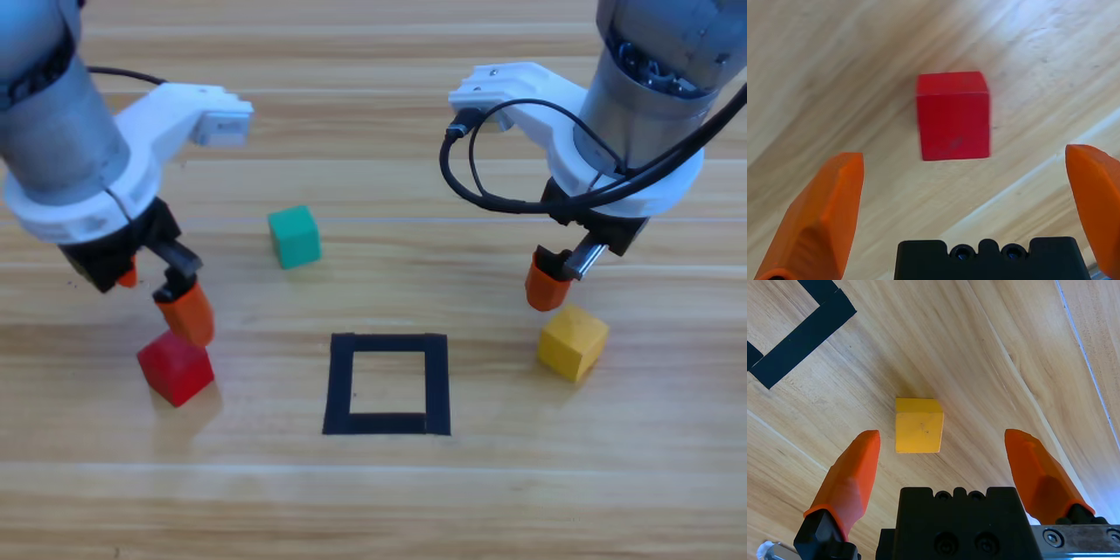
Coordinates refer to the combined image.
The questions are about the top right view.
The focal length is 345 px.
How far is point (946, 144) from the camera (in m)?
0.19
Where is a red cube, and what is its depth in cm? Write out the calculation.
Pixel: (954, 115)
Edge pixels: (917, 117), (990, 114)
Apparent span = √((990 - 917)² + (117 - 114)²) = 73 px
Real span ≈ 3.9 cm
Distance = focal length · real span / apparent span = 345 · 3.9 / 73 = 18.4 cm
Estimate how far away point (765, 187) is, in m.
0.25
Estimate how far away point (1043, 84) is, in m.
0.22
